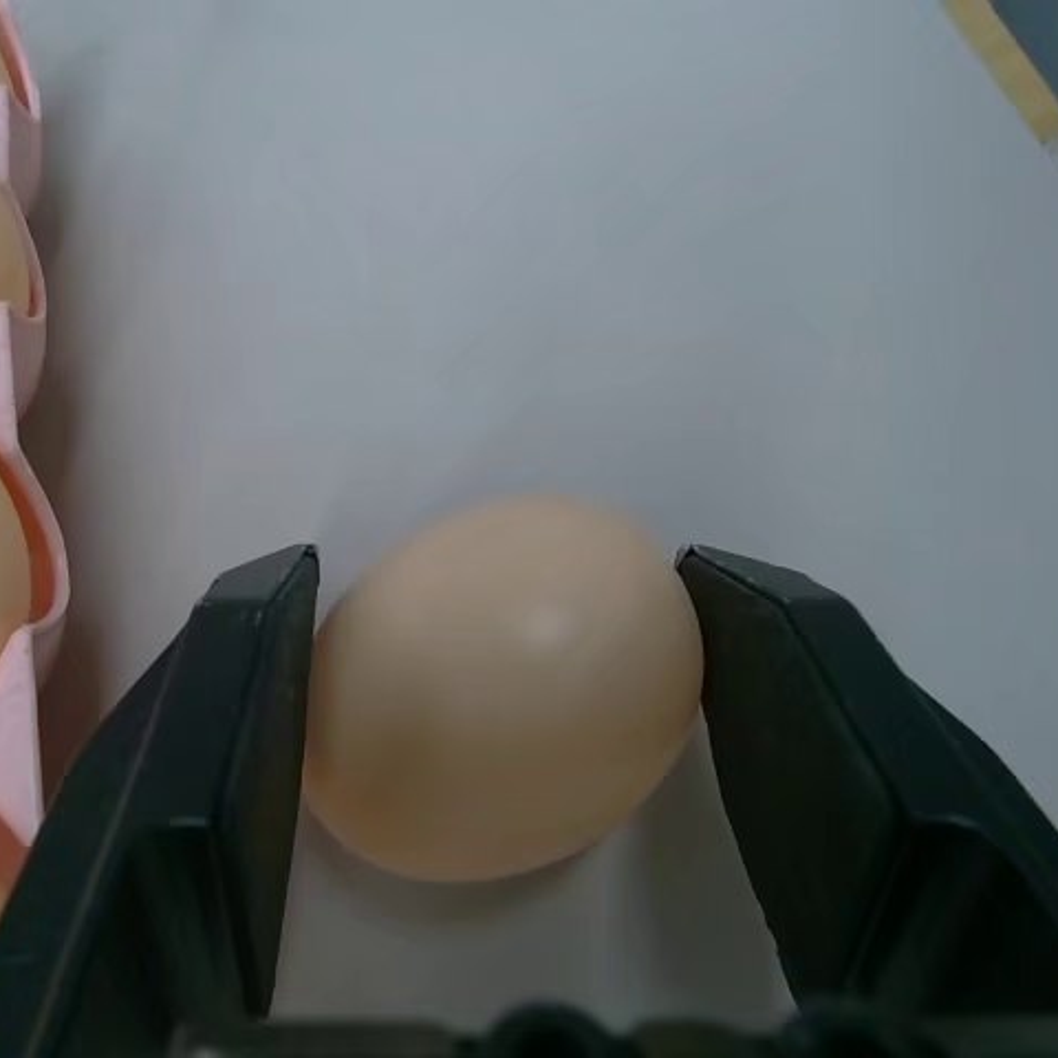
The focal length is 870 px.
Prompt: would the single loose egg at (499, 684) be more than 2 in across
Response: No

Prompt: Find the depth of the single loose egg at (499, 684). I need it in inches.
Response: 3.2 in

